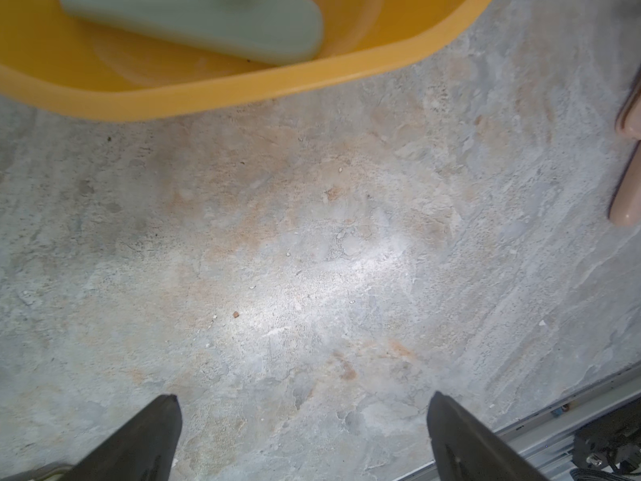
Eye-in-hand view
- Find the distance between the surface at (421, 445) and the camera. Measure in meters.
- Depth: 0.240 meters.
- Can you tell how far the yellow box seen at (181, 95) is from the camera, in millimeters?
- About 65 millimeters from the camera.
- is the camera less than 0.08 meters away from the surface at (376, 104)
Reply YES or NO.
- NO
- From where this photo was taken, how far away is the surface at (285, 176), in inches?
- Close to 5.5 inches.
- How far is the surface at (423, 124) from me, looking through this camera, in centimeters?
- 15.2 centimeters from the camera.
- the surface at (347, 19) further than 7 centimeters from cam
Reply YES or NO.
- YES
